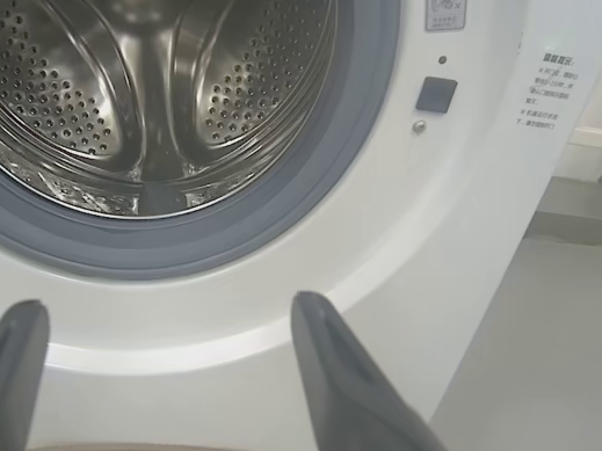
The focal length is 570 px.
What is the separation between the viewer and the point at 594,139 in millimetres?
1557

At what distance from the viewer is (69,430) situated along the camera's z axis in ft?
1.470

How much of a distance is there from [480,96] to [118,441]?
1.270ft

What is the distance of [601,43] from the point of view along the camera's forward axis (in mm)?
393

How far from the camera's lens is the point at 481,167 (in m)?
0.416

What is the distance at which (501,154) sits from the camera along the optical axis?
16.34 inches

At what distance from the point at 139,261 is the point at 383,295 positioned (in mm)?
185

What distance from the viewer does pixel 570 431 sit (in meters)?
0.866

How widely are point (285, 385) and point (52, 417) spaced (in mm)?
196

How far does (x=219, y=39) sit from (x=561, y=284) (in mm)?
923

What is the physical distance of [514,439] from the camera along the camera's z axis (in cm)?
82.1

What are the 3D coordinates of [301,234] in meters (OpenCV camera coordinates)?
(-0.002, 0.008, 0.433)

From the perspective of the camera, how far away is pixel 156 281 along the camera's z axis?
42.3 cm

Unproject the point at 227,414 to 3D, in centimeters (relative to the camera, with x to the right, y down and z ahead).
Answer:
(-6.2, 16.2, 47.7)

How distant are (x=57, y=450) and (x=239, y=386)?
165 mm

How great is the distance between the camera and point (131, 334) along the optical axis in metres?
0.435

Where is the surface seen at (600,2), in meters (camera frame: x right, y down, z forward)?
(0.174, -0.131, 0.379)

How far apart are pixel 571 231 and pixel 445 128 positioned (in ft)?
3.888
